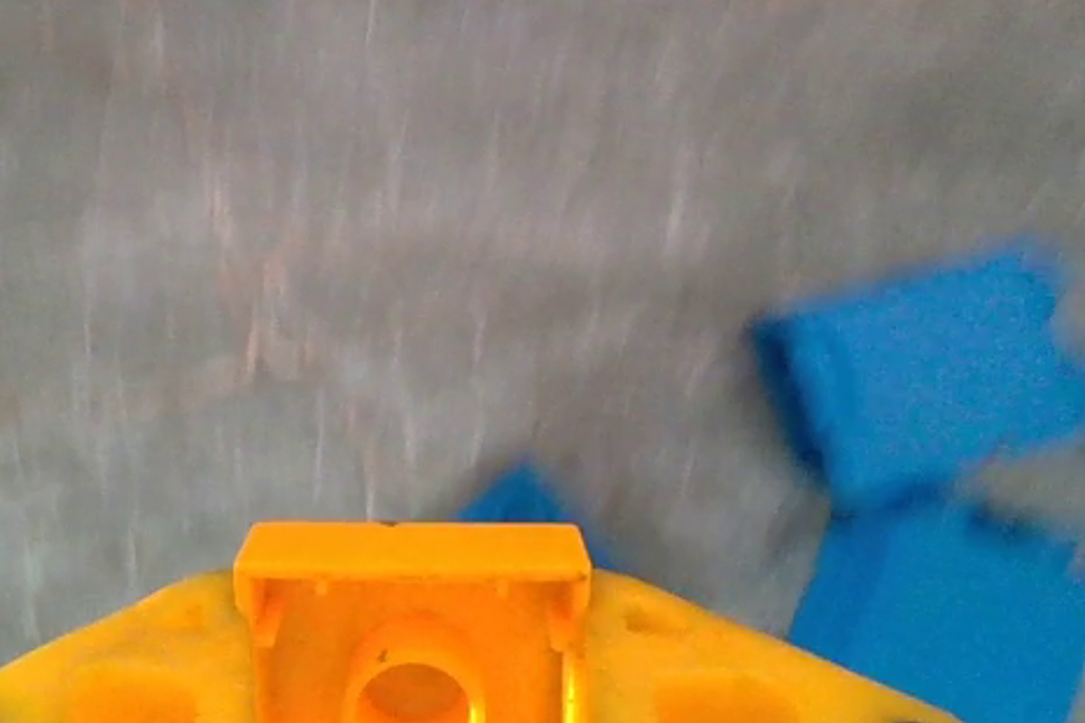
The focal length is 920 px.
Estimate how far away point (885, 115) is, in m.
0.176
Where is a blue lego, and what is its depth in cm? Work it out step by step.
Pixel: (915, 376)
Edge pixels: (782, 421), (1053, 342)
Size in pixels = sqrt((1053 - 782)**2 + (421 - 342)**2) = 282 px
Real size ~ 4.7 cm
Depth = focal length * real size / size in pixels = 920 * 4.7 / 282 = 15.3 cm
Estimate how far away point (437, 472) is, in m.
0.183
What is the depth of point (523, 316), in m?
0.183
